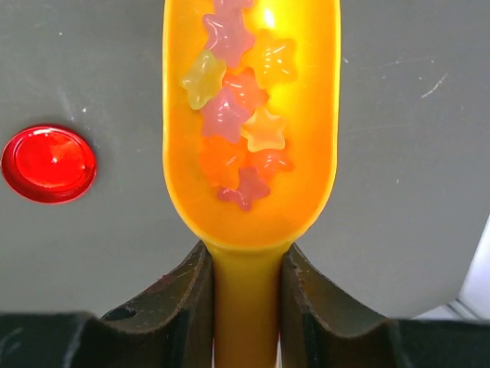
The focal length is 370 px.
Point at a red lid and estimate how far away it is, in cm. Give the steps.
Location: (47, 162)
Edges: (48, 125), (48, 203)
Size in the image = 203 - 125 = 78 px
True size ≈ 6.3 cm
Depth = focal length · true size / size in the image = 370 · 6.3 / 78 = 29.9 cm
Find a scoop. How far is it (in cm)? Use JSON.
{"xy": [294, 8], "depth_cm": 11.0}
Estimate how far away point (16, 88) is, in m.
0.25
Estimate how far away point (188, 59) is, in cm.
11.1
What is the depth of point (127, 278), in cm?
36.8
